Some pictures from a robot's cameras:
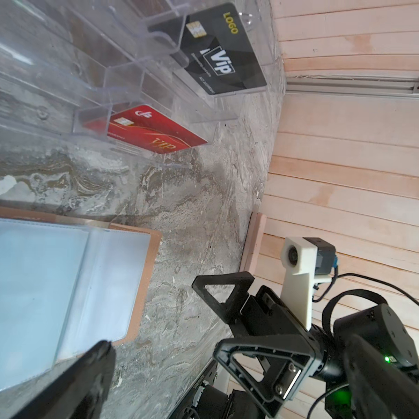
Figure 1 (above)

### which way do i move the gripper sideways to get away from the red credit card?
right

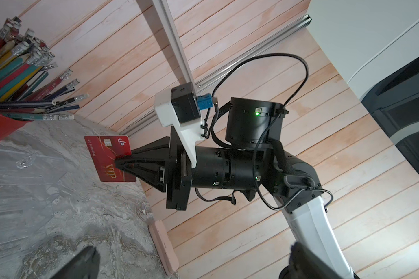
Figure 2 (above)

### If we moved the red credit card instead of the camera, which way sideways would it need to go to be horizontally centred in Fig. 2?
right

